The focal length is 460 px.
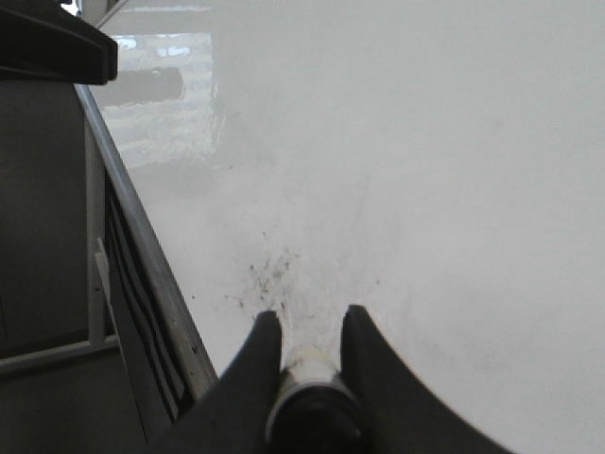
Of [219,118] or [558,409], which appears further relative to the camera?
[219,118]

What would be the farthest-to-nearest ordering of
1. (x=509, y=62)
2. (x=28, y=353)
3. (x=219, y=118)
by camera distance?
(x=28, y=353) > (x=219, y=118) > (x=509, y=62)

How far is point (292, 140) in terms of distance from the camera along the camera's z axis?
379mm

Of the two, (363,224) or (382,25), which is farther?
(382,25)

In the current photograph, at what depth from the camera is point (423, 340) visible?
250mm

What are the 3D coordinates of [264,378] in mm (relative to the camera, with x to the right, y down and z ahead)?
(-7, 28, 80)

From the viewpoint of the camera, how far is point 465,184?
27.8 centimetres

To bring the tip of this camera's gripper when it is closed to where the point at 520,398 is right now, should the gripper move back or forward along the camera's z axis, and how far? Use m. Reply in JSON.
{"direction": "forward", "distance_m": 0.097}

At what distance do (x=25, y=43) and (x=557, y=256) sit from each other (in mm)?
275

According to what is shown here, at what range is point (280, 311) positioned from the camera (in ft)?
1.007

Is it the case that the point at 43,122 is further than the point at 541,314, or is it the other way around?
the point at 43,122

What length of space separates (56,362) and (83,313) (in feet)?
0.589

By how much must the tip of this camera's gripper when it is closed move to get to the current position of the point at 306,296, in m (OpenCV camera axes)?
(0.000, 0.020, 0.185)

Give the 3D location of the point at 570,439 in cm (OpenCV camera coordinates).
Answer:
(11.2, 9.4, 19.7)

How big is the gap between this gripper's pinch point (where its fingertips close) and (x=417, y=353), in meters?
0.149

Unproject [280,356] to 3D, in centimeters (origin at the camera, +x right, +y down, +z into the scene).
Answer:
(-0.5, 2.6, 8.8)

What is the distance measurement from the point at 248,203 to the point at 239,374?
29.5 cm

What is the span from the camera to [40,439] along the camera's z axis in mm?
1061

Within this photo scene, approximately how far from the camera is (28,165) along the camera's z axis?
83.8 cm

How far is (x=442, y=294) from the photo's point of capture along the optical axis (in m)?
0.255

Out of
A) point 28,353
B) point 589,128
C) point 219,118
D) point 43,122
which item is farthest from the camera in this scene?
point 28,353

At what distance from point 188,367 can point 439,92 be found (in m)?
0.255

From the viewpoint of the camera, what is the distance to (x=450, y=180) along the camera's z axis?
0.286m

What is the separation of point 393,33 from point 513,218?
7.57 inches

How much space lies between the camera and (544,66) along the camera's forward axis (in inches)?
11.24

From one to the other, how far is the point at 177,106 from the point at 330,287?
0.991 feet

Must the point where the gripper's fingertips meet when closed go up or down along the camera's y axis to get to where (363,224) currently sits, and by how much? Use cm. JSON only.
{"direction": "up", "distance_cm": 2.7}
